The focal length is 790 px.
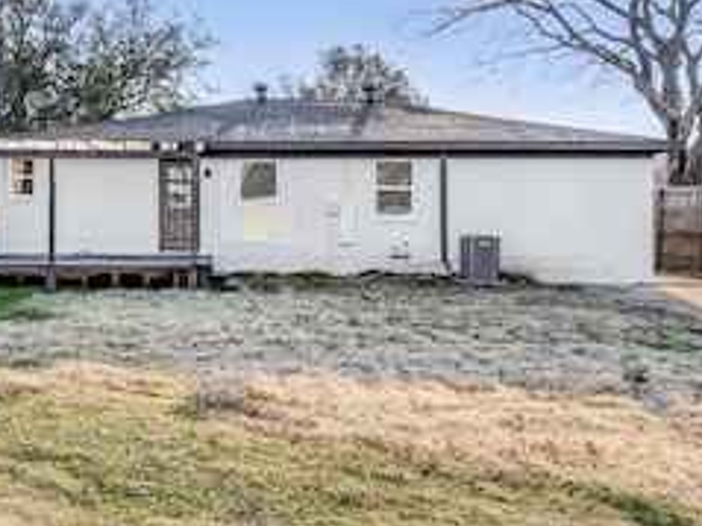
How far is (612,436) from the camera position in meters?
4.63

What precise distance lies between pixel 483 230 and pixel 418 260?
45.8 inches

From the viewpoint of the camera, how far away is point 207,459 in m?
4.02

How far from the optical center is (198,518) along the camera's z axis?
329cm

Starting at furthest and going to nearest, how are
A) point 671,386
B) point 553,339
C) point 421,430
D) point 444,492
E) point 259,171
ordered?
point 259,171 > point 553,339 > point 671,386 > point 421,430 > point 444,492

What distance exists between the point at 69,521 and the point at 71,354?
11.8 ft

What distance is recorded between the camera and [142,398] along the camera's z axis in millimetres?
5163

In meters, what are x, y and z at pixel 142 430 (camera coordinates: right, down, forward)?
(-1.20, 0.95, 4.46)

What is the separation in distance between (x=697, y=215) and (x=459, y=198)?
6.49 m

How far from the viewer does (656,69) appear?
25.1m

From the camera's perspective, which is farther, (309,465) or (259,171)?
(259,171)

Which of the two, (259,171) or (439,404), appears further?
(259,171)

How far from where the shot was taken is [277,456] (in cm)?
411

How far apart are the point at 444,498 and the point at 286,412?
151 centimetres

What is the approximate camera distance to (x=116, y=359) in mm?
6380

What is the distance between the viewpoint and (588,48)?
1000 inches

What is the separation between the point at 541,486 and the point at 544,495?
104mm

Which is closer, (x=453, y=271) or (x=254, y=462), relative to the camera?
(x=254, y=462)

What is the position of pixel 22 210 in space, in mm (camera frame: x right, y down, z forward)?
(-5557, -898, 12784)

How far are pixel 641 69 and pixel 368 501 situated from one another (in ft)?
80.0

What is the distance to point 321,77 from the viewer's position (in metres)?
30.5

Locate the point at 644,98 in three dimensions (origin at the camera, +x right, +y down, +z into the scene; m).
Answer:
(9.08, -5.21, 25.24)

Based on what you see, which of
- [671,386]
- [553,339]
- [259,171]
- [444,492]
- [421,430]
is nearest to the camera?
[444,492]
